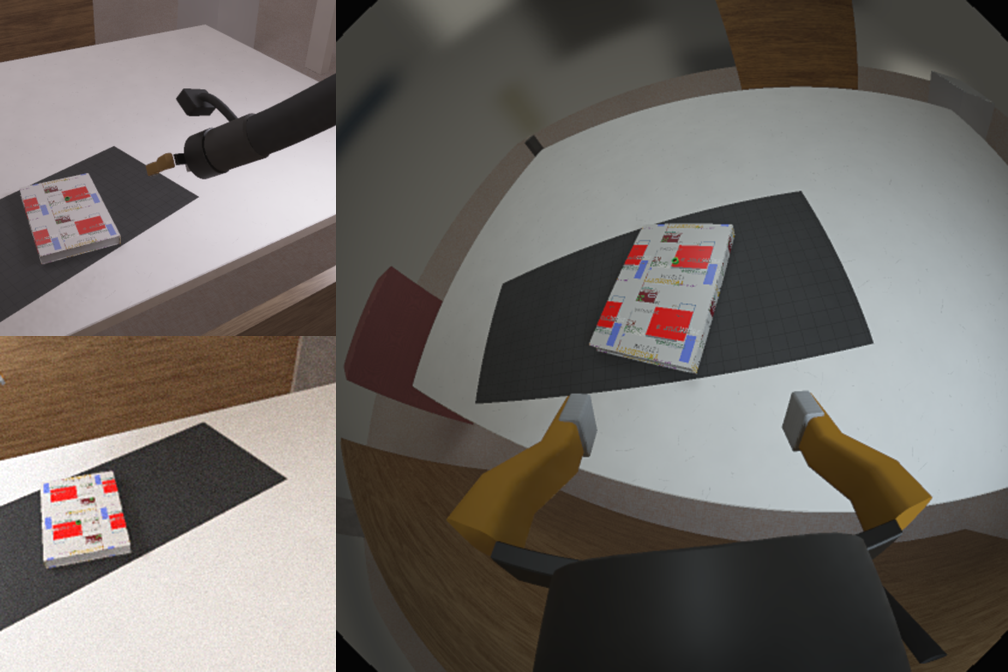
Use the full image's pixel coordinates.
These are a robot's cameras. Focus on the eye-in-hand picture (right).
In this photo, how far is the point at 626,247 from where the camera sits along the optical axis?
47.4 centimetres

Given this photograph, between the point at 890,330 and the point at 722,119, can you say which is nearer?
the point at 890,330

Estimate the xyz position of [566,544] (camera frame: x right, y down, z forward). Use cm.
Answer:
(-24.3, 47.7, 47.9)

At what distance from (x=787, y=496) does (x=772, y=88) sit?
1.119m

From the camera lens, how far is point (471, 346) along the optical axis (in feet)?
1.735

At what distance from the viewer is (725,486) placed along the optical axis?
269 millimetres

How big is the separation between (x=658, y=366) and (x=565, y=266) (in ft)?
1.005

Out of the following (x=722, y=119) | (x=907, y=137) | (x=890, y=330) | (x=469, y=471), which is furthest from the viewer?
(x=469, y=471)

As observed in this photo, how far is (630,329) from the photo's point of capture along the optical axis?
368 mm

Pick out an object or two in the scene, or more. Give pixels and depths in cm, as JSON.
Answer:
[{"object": "book", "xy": [666, 295], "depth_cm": 37.2}]

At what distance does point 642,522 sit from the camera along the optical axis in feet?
2.585

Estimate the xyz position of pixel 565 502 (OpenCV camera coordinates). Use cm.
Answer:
(-37.9, 58.7, 80.8)

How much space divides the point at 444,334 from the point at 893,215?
1.082 m

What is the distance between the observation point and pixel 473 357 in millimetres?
511

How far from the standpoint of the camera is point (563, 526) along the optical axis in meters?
0.585

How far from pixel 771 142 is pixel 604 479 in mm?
1165

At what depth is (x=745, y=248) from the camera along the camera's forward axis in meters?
0.391

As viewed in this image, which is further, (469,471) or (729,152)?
(469,471)
